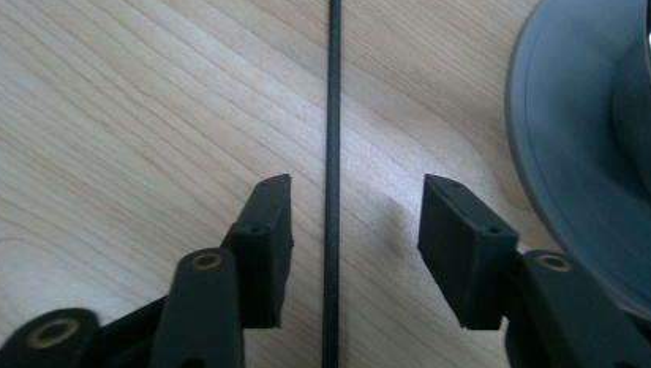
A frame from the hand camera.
Q: I'd like the distance from the camera to the thin black rod at x=332, y=152.
A: The z-distance from the camera to the thin black rod at x=332, y=152 is 13 centimetres.
Q: Depth to the grey plate at x=561, y=152, please.
A: Seen from the camera, the grey plate at x=561, y=152 lies at a depth of 13 centimetres.
Q: What's the camera's distance to the surface at x=485, y=86?
A: The range from the camera to the surface at x=485, y=86 is 13 centimetres.
Q: How far is the surface at x=563, y=172 from me, looking through this camera?
A: The surface at x=563, y=172 is at a depth of 12 centimetres.
Q: Give me the range from the camera to the surface at x=163, y=270.
A: The camera sees the surface at x=163, y=270 at a depth of 12 centimetres.
Q: What's the depth to the surface at x=131, y=117?
A: In this image, the depth of the surface at x=131, y=117 is roughly 13 centimetres.
Q: Depth estimate for the surface at x=514, y=280, please.
A: From where the picture was taken, the surface at x=514, y=280 is about 7 centimetres away.
Q: What distance is the surface at x=602, y=87 from the camera at?
A: The surface at x=602, y=87 appears at a camera distance of 13 centimetres.
